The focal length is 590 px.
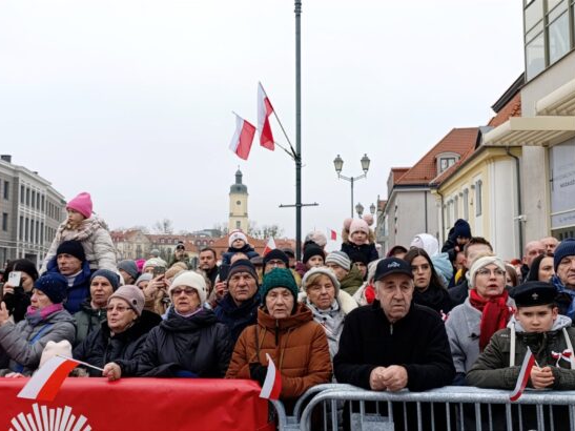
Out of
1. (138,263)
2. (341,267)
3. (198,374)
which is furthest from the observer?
(138,263)

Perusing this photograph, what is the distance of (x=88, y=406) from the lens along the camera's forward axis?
11.9 ft

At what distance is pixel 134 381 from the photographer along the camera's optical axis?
146 inches

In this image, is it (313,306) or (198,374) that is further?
(313,306)

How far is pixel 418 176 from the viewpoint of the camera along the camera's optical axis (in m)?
50.2

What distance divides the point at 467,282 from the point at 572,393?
2562 millimetres

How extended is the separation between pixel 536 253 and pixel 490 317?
3.31 metres

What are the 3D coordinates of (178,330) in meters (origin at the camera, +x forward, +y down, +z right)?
(4.24, 0.83, -0.79)

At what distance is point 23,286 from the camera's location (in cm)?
571

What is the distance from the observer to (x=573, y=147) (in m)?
16.9

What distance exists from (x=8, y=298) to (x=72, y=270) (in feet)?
2.17

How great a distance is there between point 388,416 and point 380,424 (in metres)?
0.07

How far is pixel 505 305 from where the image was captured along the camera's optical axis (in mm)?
4237

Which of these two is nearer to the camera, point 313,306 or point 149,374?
point 149,374

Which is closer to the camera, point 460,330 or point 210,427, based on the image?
point 210,427

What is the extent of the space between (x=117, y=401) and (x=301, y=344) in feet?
4.02

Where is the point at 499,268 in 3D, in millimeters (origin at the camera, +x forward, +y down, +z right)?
(4377, 397, 1589)

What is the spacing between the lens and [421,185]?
49.0 meters

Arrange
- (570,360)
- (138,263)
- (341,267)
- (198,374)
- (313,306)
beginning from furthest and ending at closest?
1. (138,263)
2. (341,267)
3. (313,306)
4. (198,374)
5. (570,360)

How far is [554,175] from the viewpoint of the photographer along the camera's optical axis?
18.2 metres

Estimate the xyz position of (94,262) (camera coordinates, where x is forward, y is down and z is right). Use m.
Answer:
(6.44, 0.51, -2.13)

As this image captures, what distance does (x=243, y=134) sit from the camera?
13.1 metres

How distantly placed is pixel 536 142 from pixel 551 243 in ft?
40.9
